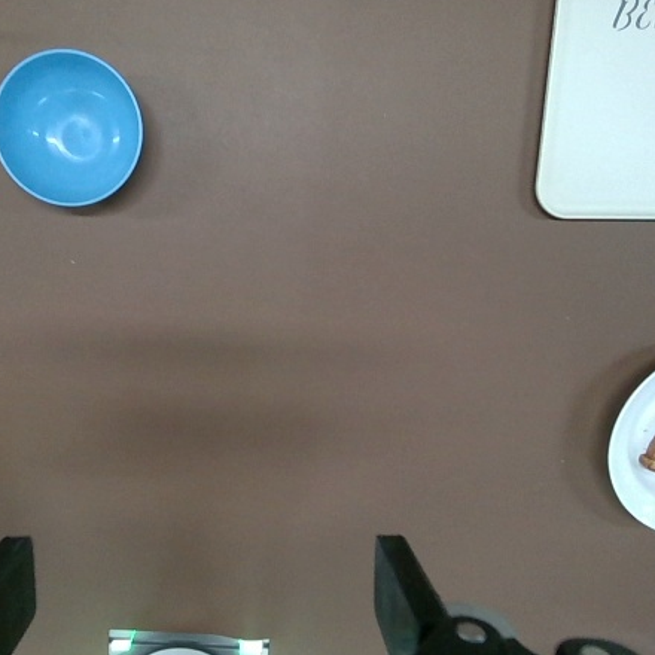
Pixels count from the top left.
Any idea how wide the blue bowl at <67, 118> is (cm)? 13.3 centimeters
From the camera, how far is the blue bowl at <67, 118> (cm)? 54.5 centimeters
